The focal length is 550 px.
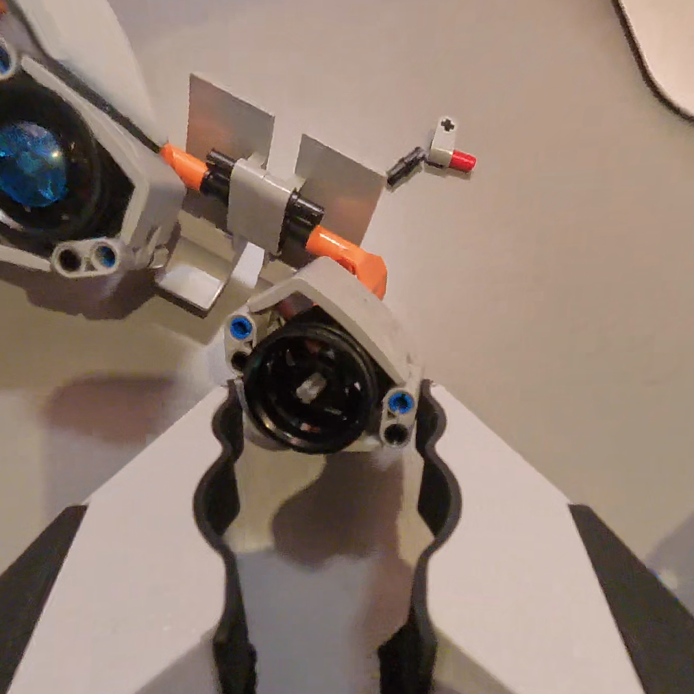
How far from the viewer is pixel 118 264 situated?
0.415ft

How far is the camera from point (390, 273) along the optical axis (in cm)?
19.6

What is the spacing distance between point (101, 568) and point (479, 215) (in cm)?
17.7

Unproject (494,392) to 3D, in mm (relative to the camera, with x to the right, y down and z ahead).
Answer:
(49, 18, 187)

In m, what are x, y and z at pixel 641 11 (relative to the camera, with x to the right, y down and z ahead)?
(0.117, -0.129, 0.256)

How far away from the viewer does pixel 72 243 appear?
0.403ft

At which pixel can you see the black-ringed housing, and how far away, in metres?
(314, 394), 0.128 metres

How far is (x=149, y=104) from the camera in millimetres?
132

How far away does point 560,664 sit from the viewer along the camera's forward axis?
0.205 ft

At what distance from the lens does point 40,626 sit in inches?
2.52

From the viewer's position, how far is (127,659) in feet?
0.20

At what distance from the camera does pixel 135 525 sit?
8.2 cm
